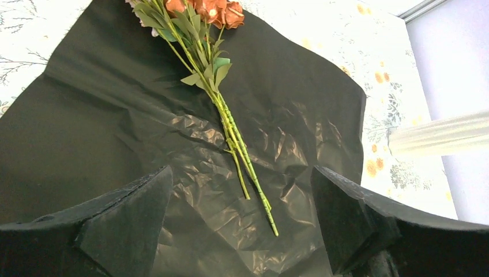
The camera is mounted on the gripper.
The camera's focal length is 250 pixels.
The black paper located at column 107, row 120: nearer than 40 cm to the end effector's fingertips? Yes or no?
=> Yes.
